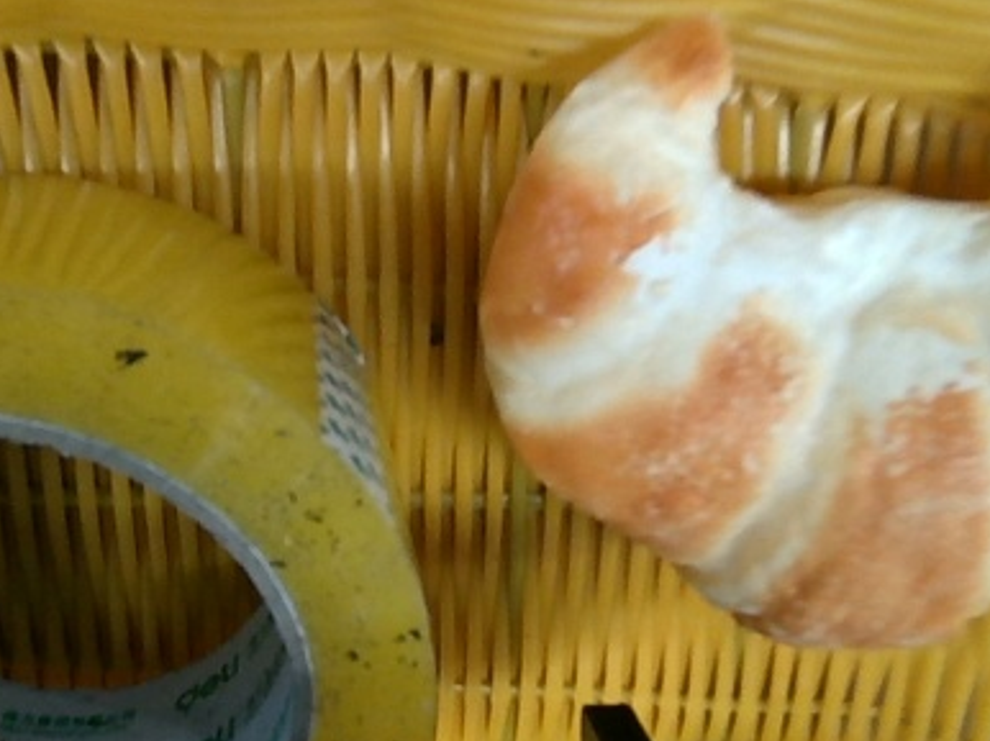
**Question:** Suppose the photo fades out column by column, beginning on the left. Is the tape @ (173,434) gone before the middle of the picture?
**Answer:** Yes

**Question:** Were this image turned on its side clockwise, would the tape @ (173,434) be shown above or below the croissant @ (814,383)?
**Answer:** Above

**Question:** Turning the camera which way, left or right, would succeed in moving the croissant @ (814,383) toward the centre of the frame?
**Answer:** Right

